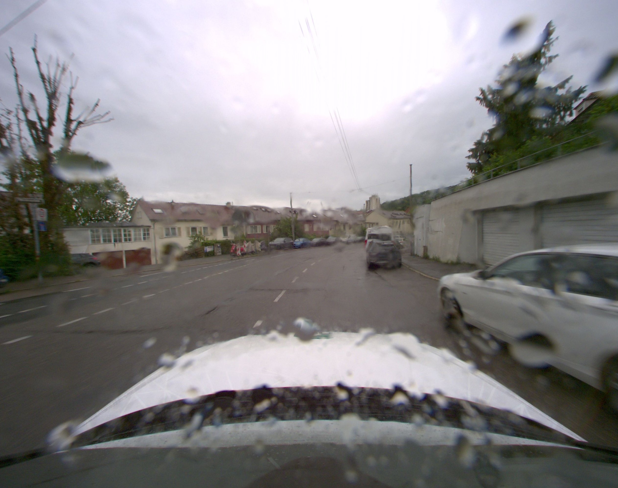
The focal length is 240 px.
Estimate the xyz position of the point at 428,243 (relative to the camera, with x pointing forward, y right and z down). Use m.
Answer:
(17.21, 8.71, -0.01)

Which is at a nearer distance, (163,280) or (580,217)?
(580,217)

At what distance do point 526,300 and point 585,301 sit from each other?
0.59m

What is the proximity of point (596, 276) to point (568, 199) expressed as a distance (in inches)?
279

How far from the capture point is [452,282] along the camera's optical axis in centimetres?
425

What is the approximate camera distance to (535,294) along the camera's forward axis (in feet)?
8.62

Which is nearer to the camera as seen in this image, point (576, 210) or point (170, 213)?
point (576, 210)

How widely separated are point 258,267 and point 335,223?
47245 mm

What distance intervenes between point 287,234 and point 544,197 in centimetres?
3212

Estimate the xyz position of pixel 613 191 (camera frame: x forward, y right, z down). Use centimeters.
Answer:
(578, 747, -127)

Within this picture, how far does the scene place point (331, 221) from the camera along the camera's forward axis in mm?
58693

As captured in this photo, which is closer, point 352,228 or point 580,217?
point 580,217

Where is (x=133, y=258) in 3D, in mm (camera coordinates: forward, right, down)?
(29907, -21916, 1735)

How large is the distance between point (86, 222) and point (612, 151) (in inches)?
2027

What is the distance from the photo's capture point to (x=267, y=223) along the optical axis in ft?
148

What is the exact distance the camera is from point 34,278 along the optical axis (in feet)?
38.3

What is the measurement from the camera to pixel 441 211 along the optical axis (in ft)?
48.8

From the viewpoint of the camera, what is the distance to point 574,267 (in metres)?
2.38

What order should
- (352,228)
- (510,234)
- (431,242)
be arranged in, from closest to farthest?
(510,234)
(431,242)
(352,228)

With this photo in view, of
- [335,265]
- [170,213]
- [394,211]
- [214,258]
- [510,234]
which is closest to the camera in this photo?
[510,234]

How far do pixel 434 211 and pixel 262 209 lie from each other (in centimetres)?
3758

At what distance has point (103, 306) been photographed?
19.7ft

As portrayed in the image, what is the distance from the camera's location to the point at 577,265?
2.34 meters
